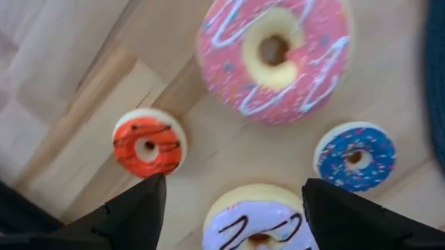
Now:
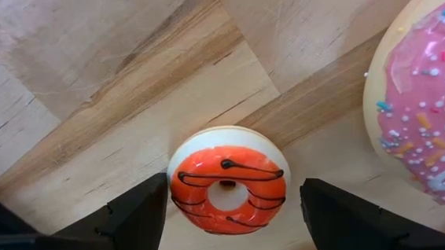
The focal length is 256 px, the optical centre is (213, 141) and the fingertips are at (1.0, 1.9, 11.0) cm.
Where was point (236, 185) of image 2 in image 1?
[155, 144]
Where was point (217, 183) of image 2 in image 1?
[141, 144]
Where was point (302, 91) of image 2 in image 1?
[178, 81]
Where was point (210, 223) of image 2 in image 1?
[140, 169]
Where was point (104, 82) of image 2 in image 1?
[70, 99]
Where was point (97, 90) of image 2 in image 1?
[67, 104]
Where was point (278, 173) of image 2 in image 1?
[169, 127]
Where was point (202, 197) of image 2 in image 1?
[130, 153]
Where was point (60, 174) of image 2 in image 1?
[55, 163]
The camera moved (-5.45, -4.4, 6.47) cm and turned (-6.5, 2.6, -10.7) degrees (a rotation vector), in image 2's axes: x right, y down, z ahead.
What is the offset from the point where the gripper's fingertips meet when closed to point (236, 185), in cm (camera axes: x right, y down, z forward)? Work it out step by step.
In image 1: (155, 144)
Lens distortion: small
With the camera's turn undone = (155, 144) rotated by (6.5, -2.6, 10.7) degrees = (145, 103)
Shift in x = 145 − 236 = -91 px
Pixels from centre = 145 − 213 = -68 px
Depth = (focal length × move right − pixels from centre × move ahead) ÷ shift = (256 × (-5.45) − (-68) × 6.47) ÷ (-91) = (-1395.2 − (-439.96)) ÷ (-91) = -955.24 ÷ (-91) = 10.5 cm
Right of the camera = (x − centre x) × depth ÷ focal length = (236 − 213) × 10.5 ÷ 256 = 0.9 cm
Down from the camera = (y − centre y) × depth ÷ focal length = (185 − 141) × 10.5 ÷ 256 = 1.8 cm
From the fingertips = (right, down, depth) − fingertips = (0.9, 1.8, 10.5) − (1.0, 1.9, 11.0) = (-0.1, -0.1, -0.5) cm
Would the fingertips close on that exact spot? yes
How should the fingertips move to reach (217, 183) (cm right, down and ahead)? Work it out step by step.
In image 1: (141, 144)
Lens distortion: small
With the camera's turn undone = (141, 144) rotated by (6.5, -2.6, 10.7) degrees = (131, 100)
Shift in x = 131 − 217 = -86 px
Pixels from centre = 131 − 213 = -82 px
Depth = (focal length × move right − pixels from centre × move ahead) ÷ shift = (256 × (-5.45) − (-82) × 6.47) ÷ (-86) = (-1395.2 − (-530.54)) ÷ (-86) = -864.66 ÷ (-86) = 10.1 cm
Right of the camera = (x − centre x) × depth ÷ focal length = (217 − 213) × 10.1 ÷ 256 = 0.2 cm
Down from the camera = (y − centre y) × depth ÷ focal length = (183 − 141) × 10.1 ÷ 256 = 1.7 cm
From the fingertips = (right, down, depth) − fingertips = (0.2, 1.7, 10.1) − (1.0, 1.9, 11.0) = (-0.8, -0.2, -0.9) cm
Would the fingertips close on that exact spot? yes
